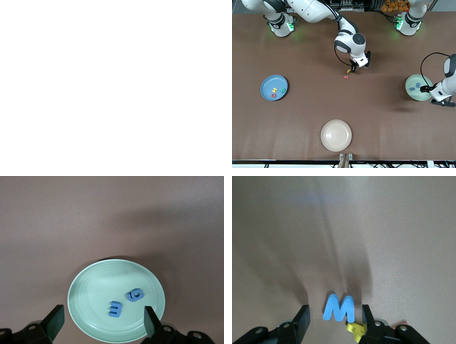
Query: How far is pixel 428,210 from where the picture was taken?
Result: 15.2 centimetres
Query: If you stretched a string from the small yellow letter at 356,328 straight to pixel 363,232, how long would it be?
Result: 11.5 centimetres
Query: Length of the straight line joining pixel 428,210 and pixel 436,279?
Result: 8.3 centimetres
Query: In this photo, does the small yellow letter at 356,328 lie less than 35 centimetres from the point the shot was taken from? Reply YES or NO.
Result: YES
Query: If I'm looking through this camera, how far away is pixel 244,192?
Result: 15.0 centimetres
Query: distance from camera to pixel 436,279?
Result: 16.4 centimetres
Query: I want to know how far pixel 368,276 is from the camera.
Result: 16.4 centimetres
